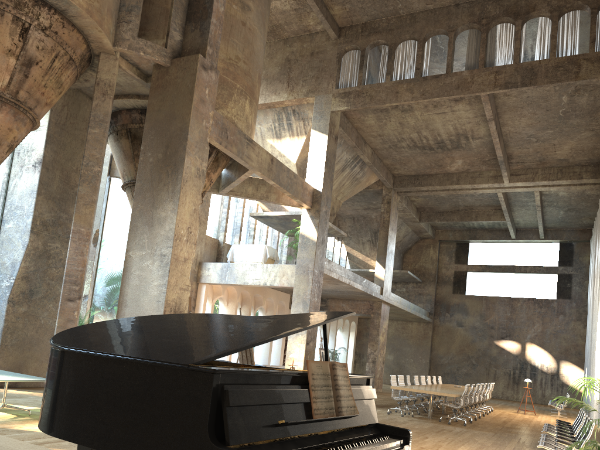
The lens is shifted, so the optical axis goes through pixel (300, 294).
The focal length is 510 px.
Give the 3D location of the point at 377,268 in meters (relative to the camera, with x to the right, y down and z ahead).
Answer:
(3.32, -1.12, 22.16)

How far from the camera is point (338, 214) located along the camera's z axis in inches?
1083

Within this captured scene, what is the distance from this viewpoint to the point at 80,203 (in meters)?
9.04

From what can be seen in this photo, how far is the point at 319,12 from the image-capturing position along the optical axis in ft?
49.0

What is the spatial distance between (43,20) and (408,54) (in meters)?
10.7

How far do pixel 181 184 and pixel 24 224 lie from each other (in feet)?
12.5

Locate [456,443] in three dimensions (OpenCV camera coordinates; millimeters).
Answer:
(2903, 2763, 9536)

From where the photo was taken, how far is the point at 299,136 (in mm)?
17419

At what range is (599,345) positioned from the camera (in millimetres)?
16844

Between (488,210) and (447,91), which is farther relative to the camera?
(488,210)

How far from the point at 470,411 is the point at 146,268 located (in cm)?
1075

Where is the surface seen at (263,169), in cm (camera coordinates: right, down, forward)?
(-91, -319, 1307)

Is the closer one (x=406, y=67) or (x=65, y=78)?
(x=65, y=78)

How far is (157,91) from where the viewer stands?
9.60 meters

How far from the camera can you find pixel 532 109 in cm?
1553

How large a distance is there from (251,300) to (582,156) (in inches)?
521

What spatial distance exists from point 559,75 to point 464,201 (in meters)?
11.8

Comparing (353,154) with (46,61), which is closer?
(46,61)

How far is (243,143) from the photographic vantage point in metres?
12.2

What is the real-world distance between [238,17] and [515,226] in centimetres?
2083

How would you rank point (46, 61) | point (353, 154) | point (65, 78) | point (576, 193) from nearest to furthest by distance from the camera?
point (46, 61) → point (65, 78) → point (353, 154) → point (576, 193)

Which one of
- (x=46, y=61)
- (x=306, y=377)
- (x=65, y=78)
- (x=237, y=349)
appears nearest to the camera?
(x=237, y=349)

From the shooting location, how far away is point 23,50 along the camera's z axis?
813 centimetres
